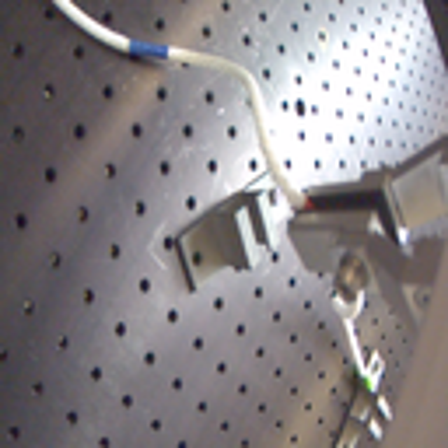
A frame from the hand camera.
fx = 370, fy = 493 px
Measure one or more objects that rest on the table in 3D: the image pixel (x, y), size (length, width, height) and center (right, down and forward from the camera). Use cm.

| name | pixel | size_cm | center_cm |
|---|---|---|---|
| metal bracket | [236, 232] | [8.1, 3.5, 2.8] | [1.2, 0.4, 23.9] |

